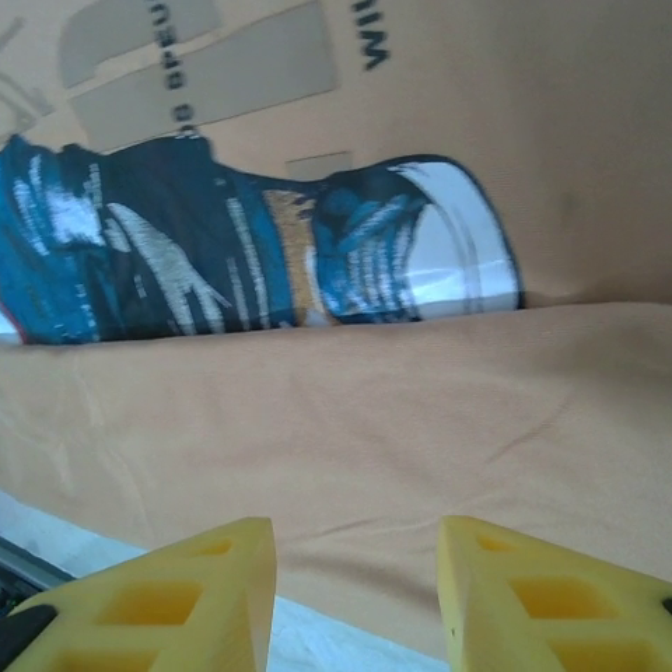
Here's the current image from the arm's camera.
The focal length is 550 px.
tip-to-tan cloth seen at (623, 433) offset (centimeters) = 6 right, 1 up, 2 forward
